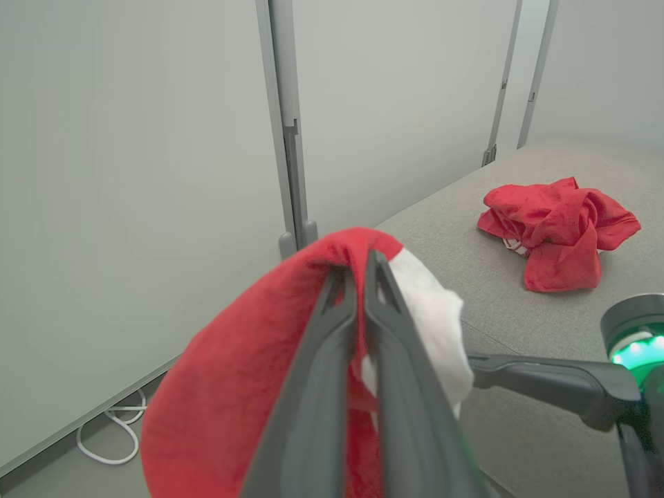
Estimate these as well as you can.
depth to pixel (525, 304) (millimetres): 431
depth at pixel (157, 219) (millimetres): 630
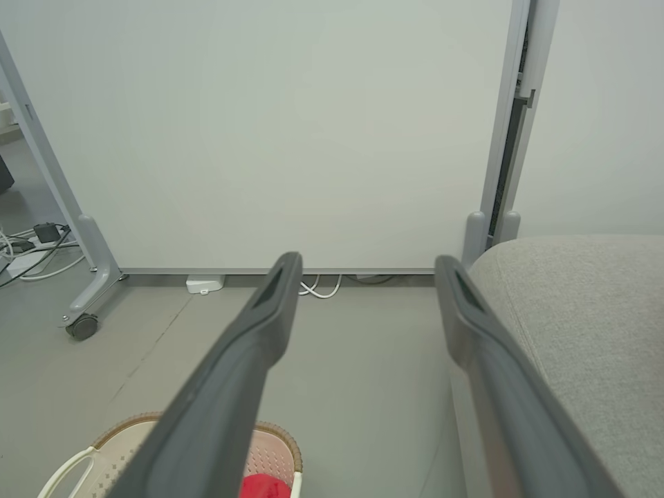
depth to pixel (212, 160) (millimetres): 769
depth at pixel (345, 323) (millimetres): 833
